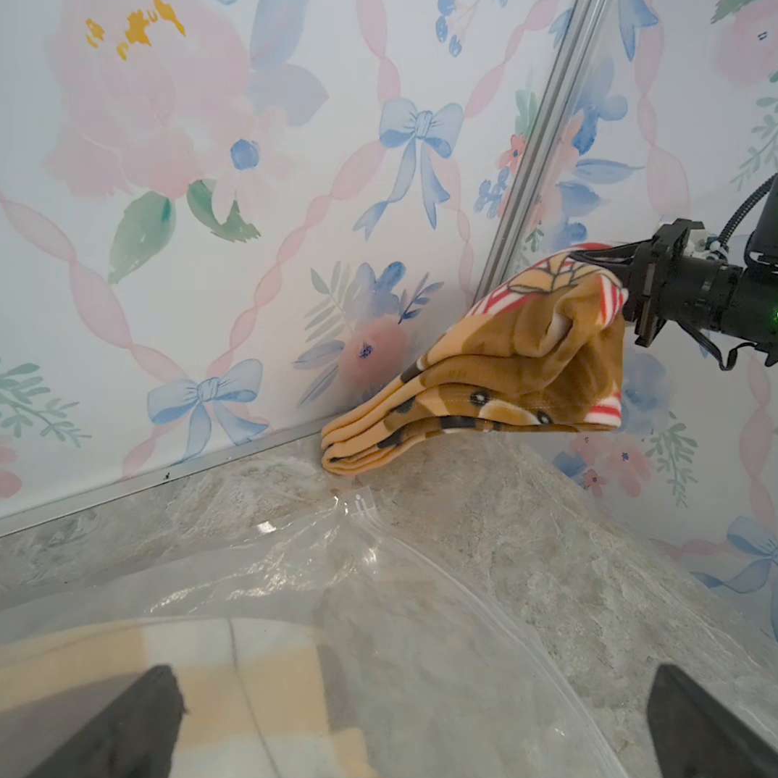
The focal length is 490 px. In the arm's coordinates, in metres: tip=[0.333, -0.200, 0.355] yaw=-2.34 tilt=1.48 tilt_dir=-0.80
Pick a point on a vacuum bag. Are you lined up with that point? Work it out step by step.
Vacuum bag: at (407, 605)
Spot straight below the gripper: below the image
Error right in the image ~ 0.081 m
Error up in the image ~ 0.282 m
Image right, in the arm's axes = (cos(yaw), sin(yaw)) = (cos(-2.34), sin(-2.34)) = (-0.696, -0.718)
Image up, in the arm's axes = (-sin(yaw), cos(yaw)) = (0.718, -0.696)
Move = error right * image right + error up * image up = 0.081 * (-0.696, -0.718) + 0.282 * (0.718, -0.696) = (0.146, -0.254) m
New position = tip + move = (0.333, -0.200) + (0.146, -0.254) = (0.479, -0.454) m
Distance to move = sqrt(0.146**2 + (-0.254)**2) = 0.293 m
Lined up (within 0.02 m)? 0.293 >= 0.02, so no
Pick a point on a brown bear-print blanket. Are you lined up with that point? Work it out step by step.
Brown bear-print blanket: at (530, 355)
Spot straight below the gripper: below the image
Error right in the image ~ 0.124 m
Error up in the image ~ 0.335 m
Image right, in the arm's axes = (cos(yaw), sin(yaw)) = (cos(-2.34), sin(-2.34)) = (-0.696, -0.718)
Image up, in the arm's axes = (-sin(yaw), cos(yaw)) = (0.718, -0.696)
Move = error right * image right + error up * image up = 0.124 * (-0.696, -0.718) + 0.335 * (0.718, -0.696) = (0.154, -0.322) m
New position = tip + move = (0.333, -0.200) + (0.154, -0.322) = (0.487, -0.522) m
Distance to move = sqrt(0.154**2 + (-0.322)**2) = 0.357 m
Lined up (within 0.02 m)? 0.357 >= 0.02, so no
